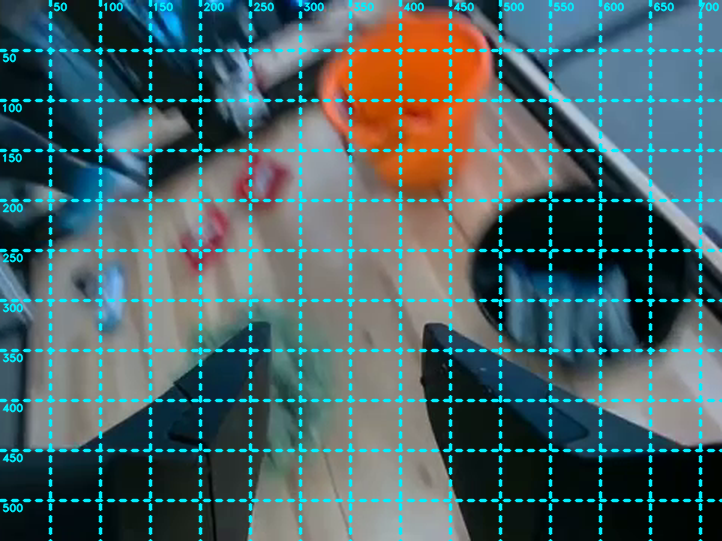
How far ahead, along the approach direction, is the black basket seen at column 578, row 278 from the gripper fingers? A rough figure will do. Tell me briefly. Around 32cm to go.
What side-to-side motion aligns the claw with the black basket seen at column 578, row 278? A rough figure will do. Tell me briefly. Estimate: 23cm right.
